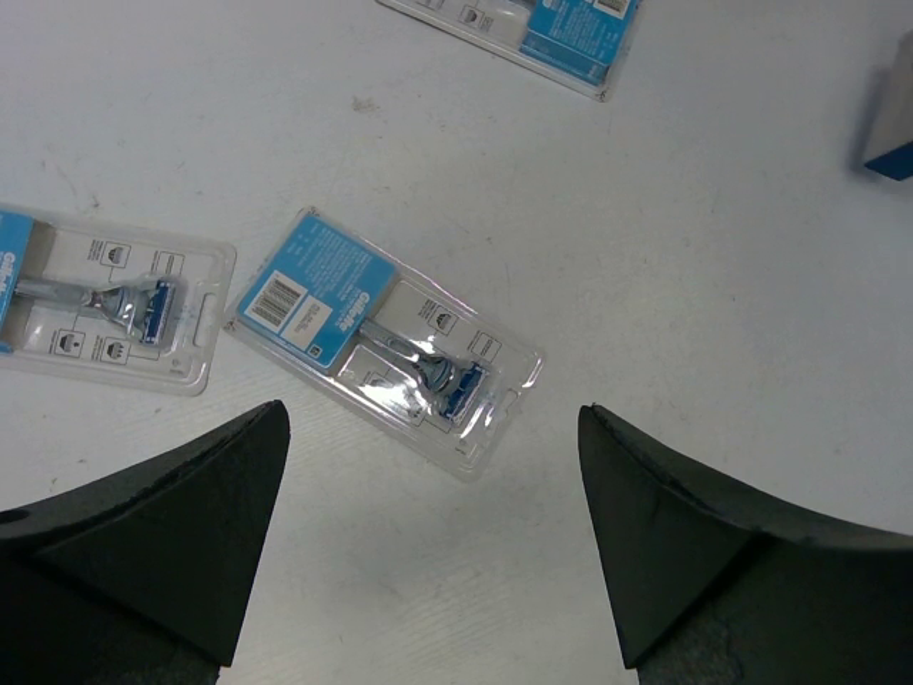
To get rid of the blue printed card at (311, 298) with a single half-width crop, which side should I cut away, left or right?
left

Cutting the print down the middle and keeping only the right piece, would you still have most of the barcode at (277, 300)?
no

If the camera were rotated 180 degrees about its viewing axis, would the barcode appear to the left of the gripper?
no

